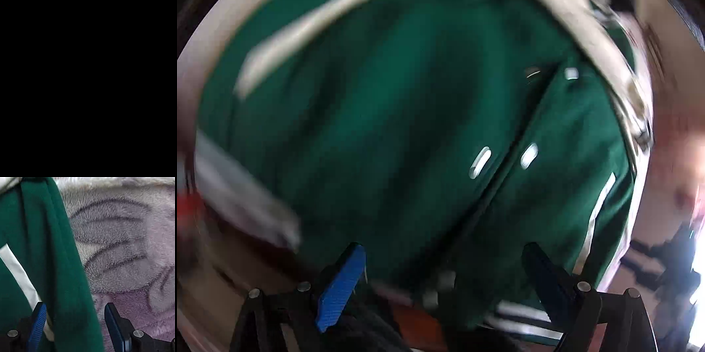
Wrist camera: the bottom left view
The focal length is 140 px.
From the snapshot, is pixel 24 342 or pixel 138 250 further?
pixel 138 250

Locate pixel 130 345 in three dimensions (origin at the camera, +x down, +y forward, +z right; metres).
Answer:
(0.046, 0.071, 0.026)

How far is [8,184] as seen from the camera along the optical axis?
0.18m

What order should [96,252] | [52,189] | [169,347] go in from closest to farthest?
[169,347]
[52,189]
[96,252]

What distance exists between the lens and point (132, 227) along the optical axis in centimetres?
22.3

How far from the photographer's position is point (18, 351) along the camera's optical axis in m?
0.06

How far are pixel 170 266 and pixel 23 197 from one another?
0.27 metres

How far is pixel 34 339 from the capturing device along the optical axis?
78mm

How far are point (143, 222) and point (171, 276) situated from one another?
0.11 m

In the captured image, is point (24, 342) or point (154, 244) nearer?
point (24, 342)

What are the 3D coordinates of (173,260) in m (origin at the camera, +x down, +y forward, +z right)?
(-0.009, 0.224, 0.155)

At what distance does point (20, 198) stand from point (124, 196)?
0.544ft

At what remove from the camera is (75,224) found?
24.0 cm

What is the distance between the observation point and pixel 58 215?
0.574ft

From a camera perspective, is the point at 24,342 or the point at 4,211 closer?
the point at 24,342

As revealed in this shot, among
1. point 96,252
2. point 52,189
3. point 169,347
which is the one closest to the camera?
point 169,347

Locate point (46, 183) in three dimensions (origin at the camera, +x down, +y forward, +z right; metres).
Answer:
(-0.116, 0.174, -0.056)

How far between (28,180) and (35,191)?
0.03 m

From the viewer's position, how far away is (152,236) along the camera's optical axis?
22.0 cm

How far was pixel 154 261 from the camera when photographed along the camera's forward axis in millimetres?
233

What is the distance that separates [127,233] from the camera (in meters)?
0.23

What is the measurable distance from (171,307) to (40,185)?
325mm

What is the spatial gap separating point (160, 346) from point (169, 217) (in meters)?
0.21
